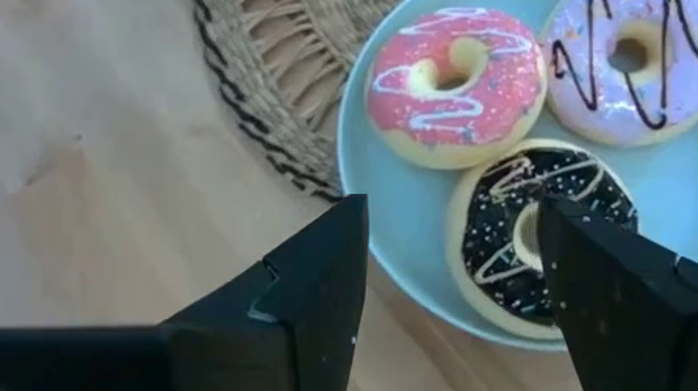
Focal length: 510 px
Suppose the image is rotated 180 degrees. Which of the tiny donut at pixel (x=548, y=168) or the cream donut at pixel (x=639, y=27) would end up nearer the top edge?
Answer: the tiny donut
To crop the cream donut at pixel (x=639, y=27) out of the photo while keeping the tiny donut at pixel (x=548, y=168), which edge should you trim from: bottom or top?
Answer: top
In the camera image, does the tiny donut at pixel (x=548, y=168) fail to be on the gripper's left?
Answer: yes
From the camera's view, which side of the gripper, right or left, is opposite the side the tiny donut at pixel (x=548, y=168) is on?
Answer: left
